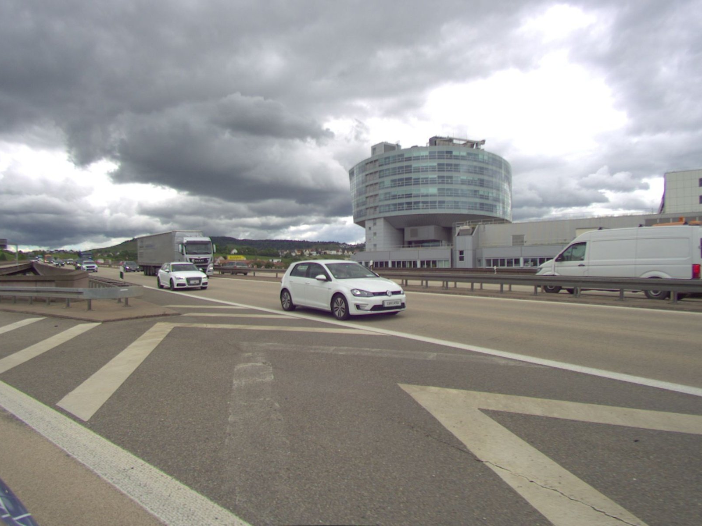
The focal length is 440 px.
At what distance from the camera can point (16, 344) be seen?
9022 mm

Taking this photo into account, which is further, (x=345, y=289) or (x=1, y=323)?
(x=1, y=323)

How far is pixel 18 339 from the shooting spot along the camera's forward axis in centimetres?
959

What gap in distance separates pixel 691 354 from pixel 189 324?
10.2m

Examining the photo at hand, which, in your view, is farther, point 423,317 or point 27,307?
point 27,307

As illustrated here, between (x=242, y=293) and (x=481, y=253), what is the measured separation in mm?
60996

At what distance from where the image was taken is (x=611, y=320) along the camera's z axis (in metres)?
10.2

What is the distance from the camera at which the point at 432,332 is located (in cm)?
906

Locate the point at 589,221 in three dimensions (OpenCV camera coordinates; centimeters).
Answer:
(3695, -624, 6966)

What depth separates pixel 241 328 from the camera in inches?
400

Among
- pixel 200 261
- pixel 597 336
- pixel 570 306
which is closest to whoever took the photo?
pixel 597 336

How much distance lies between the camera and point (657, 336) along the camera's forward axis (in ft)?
26.9

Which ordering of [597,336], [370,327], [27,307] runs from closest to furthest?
[597,336]
[370,327]
[27,307]

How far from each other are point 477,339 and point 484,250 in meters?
70.1

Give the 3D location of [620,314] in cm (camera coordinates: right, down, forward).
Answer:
(663, 125, 1108)

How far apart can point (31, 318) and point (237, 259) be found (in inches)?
2397

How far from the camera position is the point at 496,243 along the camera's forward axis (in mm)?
77109

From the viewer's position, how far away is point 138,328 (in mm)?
10660

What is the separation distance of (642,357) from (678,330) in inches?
119

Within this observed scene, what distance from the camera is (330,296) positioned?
11023 millimetres

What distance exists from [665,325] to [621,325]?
0.78m

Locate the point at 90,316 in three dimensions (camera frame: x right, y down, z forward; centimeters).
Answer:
(-788, 157, 1291)

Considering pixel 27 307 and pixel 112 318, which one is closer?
pixel 112 318
